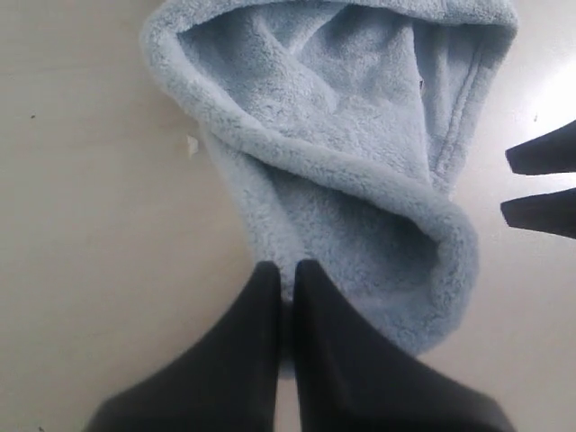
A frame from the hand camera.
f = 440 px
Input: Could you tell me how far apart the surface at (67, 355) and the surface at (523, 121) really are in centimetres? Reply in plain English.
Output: 35.6 cm or so.
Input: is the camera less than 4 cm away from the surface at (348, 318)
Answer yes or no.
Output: No.
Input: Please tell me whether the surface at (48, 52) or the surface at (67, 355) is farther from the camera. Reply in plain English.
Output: It would be the surface at (48, 52).
